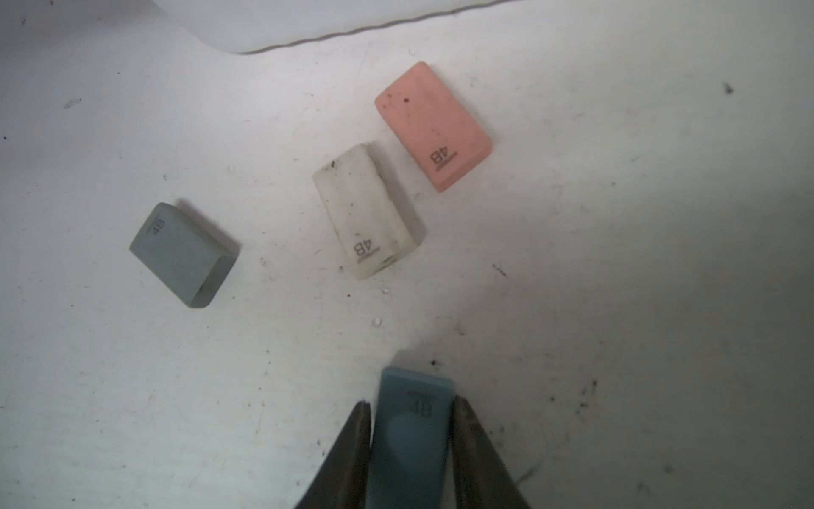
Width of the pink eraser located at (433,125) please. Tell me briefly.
Roughly 1.0 inches.
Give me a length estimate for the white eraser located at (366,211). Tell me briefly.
Best guess, 1.8 inches.
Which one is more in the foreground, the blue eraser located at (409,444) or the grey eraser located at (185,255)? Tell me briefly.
The blue eraser, by the look of it.
